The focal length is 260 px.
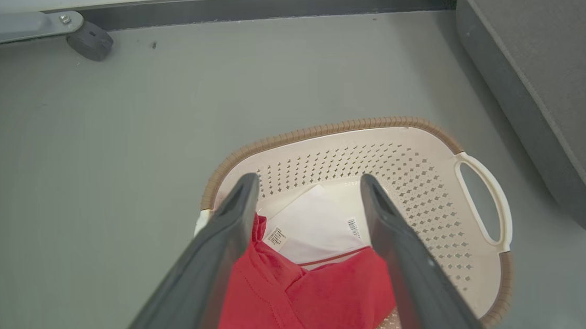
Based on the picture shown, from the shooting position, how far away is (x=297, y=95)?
49.4 cm

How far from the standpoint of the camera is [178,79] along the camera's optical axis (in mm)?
479

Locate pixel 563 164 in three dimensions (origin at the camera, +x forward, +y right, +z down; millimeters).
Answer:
(361, 428, -1)

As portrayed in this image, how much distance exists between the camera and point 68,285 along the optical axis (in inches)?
13.44

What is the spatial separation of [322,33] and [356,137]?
35.9 centimetres

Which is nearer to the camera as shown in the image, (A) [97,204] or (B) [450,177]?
(B) [450,177]

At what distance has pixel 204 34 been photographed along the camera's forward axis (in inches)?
20.55

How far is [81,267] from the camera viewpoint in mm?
351

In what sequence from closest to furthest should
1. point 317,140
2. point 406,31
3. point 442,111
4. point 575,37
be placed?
point 317,140 < point 575,37 < point 442,111 < point 406,31

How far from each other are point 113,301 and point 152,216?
12.3 cm

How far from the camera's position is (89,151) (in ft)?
1.36

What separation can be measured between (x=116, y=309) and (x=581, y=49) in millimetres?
737

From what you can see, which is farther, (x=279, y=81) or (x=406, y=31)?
(x=406, y=31)

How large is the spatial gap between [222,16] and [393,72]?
375mm

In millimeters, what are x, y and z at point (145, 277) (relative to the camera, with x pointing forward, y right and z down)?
(355, -205, 159)

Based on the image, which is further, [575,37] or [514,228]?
[514,228]

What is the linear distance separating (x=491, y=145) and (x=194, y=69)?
607mm

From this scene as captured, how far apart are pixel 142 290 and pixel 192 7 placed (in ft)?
1.64

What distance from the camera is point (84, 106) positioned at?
441 millimetres

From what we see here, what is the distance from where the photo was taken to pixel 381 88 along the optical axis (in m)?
0.52

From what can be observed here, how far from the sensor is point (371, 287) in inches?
10.49

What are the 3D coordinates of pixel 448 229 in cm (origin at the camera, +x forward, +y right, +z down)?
(31.3, 20.3, 8.5)

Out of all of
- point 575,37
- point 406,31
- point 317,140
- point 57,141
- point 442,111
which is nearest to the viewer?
point 317,140
